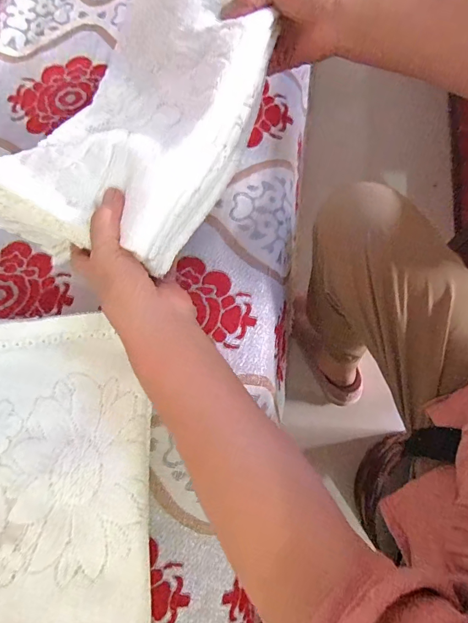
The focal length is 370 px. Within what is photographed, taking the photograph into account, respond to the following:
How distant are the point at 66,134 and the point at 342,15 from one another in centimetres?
29.0

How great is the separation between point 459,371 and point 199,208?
333 millimetres

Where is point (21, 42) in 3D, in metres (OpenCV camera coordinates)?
(-0.314, -0.402, 0.591)

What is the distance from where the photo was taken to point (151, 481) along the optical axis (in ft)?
1.286

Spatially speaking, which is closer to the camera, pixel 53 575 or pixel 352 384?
pixel 53 575

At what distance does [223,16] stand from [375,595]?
18.91 inches

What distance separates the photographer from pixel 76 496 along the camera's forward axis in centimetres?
34.4

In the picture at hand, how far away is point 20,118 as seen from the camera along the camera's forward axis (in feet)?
1.819

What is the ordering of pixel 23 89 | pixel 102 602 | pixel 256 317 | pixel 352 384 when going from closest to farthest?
1. pixel 102 602
2. pixel 256 317
3. pixel 23 89
4. pixel 352 384

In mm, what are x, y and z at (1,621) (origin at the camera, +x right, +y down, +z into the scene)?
(-192, 260, 324)

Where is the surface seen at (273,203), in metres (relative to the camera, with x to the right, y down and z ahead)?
(0.053, -0.139, 0.479)

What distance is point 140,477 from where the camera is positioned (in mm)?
344

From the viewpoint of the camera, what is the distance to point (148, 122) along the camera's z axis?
0.374m

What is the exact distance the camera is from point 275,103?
1.694 ft

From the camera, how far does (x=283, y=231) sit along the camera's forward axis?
1.578 ft

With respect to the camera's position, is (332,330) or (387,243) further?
(332,330)

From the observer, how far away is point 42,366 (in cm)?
39.6

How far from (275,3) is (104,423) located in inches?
17.33

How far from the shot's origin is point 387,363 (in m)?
0.447

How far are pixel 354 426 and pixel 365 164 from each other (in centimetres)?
66.9

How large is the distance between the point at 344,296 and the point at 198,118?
25.8 cm

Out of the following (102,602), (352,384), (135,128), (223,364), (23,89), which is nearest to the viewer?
(223,364)

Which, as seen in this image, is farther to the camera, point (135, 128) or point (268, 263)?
point (268, 263)
